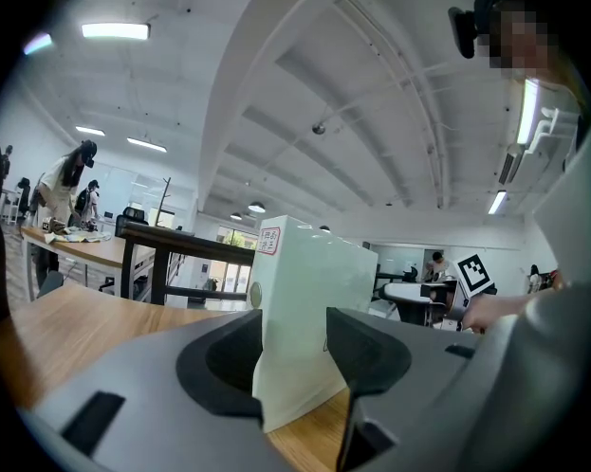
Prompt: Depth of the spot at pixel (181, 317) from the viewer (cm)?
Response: 37.2 centimeters

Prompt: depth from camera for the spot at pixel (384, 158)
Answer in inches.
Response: 118.1 inches

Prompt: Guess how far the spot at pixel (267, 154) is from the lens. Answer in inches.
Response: 155.1 inches

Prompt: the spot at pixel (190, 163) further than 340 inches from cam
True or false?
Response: false

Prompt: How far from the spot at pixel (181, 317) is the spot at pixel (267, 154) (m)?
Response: 4.525 meters

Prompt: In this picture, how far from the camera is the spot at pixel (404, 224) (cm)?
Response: 496.3 centimeters

